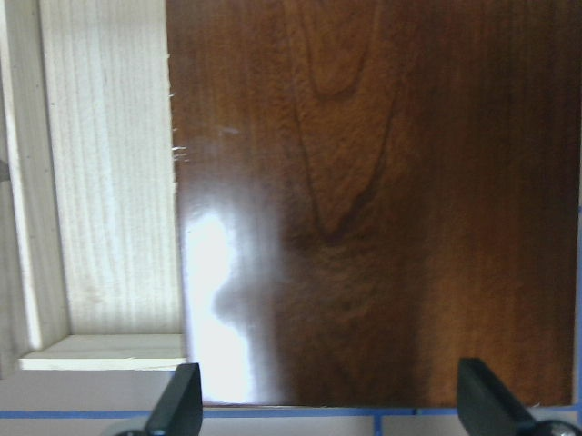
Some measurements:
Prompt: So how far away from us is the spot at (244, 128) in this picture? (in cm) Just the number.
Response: 26.4

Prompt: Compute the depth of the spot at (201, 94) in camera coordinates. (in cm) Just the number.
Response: 26.3

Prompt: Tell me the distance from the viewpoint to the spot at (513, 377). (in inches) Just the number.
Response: 10.7

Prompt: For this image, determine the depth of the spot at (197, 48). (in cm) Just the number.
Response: 26.0

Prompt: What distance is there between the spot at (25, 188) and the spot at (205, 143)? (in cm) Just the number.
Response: 17.0

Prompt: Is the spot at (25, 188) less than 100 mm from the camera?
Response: No.

